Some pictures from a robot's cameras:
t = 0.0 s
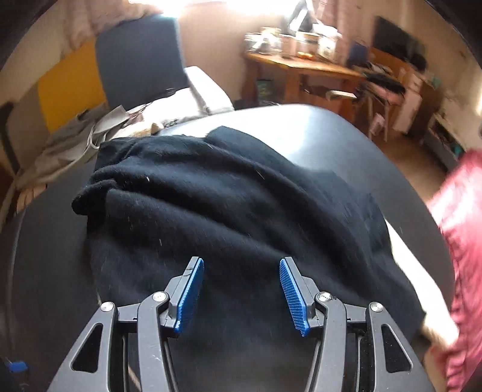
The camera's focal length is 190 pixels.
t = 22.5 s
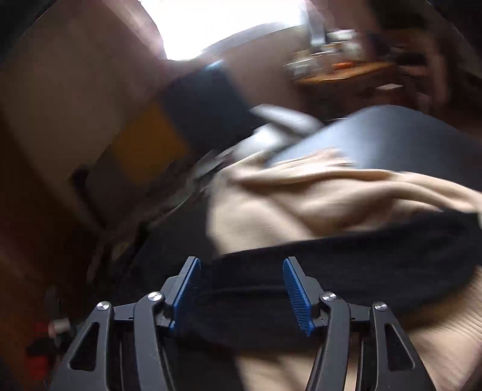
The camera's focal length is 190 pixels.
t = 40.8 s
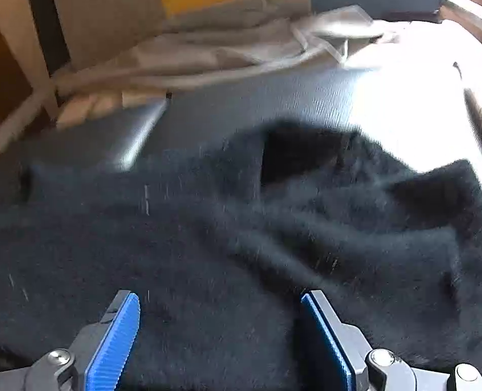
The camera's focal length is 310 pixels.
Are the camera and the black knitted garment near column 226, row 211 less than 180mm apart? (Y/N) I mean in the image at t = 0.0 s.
Y.
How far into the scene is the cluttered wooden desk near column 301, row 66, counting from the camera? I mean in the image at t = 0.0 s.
About 564mm from the camera.
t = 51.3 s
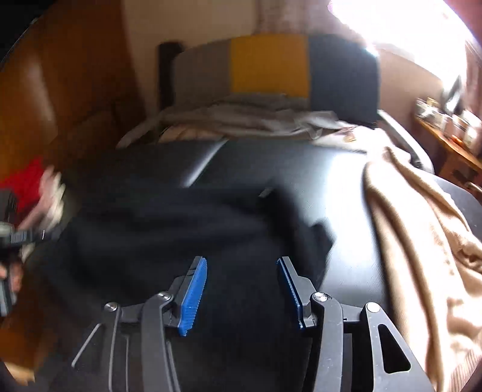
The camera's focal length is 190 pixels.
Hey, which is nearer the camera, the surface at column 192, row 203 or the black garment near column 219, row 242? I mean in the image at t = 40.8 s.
The black garment near column 219, row 242 is closest.
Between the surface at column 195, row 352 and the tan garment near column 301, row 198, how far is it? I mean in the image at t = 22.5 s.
approx 255mm
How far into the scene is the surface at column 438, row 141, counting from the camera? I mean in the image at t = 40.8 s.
Roughly 209mm from the viewpoint.
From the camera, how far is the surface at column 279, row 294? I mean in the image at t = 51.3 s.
Estimated at 161mm.
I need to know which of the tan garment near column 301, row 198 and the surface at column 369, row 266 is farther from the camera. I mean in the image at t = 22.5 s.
The more distant is the tan garment near column 301, row 198.
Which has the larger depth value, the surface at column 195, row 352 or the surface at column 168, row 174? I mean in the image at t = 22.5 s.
The surface at column 168, row 174, by depth.
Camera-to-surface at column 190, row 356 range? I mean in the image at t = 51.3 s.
126mm.
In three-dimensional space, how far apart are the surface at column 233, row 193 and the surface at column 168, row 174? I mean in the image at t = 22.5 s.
My estimate is 601mm.
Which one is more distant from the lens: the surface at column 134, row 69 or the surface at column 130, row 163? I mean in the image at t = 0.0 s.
My answer is the surface at column 134, row 69.
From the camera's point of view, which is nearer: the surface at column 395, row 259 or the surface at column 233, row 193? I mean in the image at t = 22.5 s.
Going with the surface at column 395, row 259.
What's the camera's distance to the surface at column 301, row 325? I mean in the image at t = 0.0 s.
Close to 67mm.
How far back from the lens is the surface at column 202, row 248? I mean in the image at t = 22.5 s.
Its depth is about 317mm.
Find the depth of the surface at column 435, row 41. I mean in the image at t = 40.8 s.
495mm.
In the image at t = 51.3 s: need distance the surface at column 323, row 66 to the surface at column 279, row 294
My estimate is 925mm.
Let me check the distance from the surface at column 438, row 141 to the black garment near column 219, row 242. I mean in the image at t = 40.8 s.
190mm
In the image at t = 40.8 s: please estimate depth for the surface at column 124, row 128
I'd estimate 339mm.
